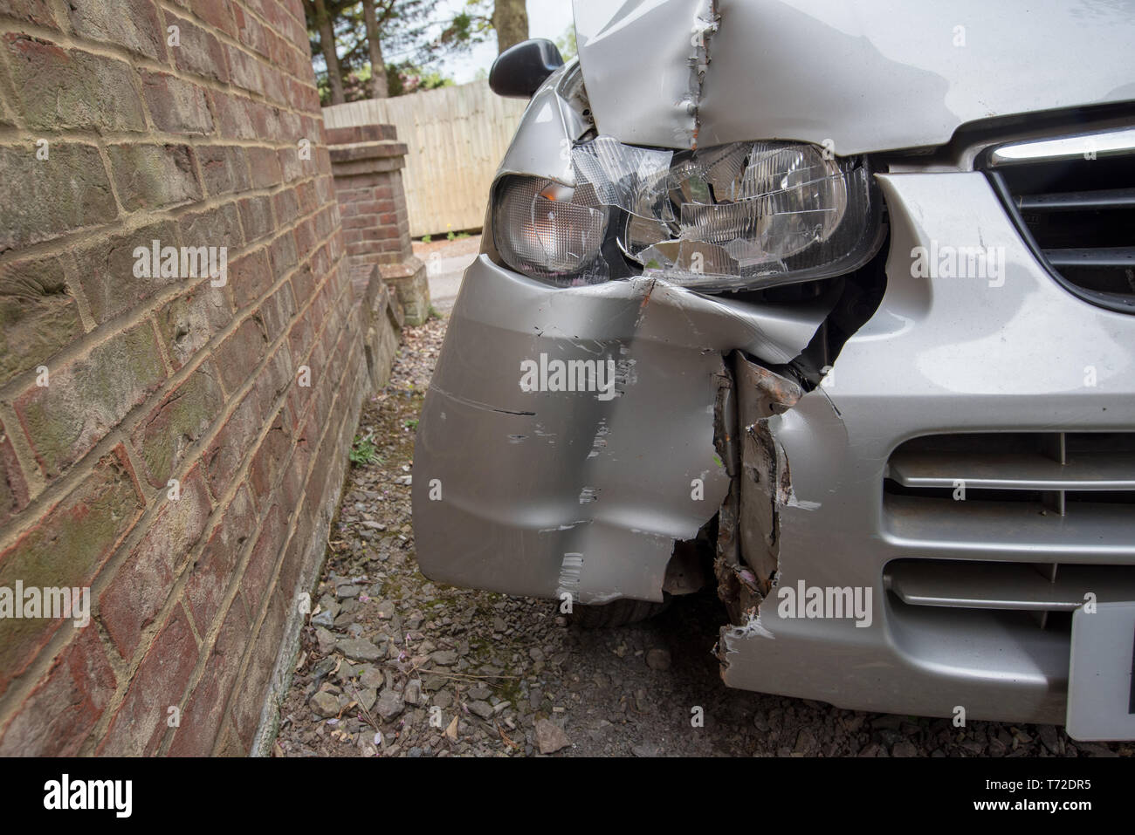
Query: At what distance from the camera does the cracked headlight lens @ [691, 215] appear? Use centimetres.
Result: Around 97.8 centimeters.
Query: Find the real distance, not the image one, between the car tire @ [615, 612] and the cracked headlight lens @ [691, 215]. Use centimetres.
Result: Around 65.9 centimeters.
Query: Which one's nearer, the torn body panel @ [580, 446] or the car tire @ [615, 612]?
Result: The torn body panel.
Query: Is the spot at pixel [698, 263] at a shallower depth than the spot at pixel [0, 514]?
Result: No.
Query: How far is the spot at pixel [1038, 515] from where the picture was taken? Use centimetres.
Result: Around 87.7 centimeters.
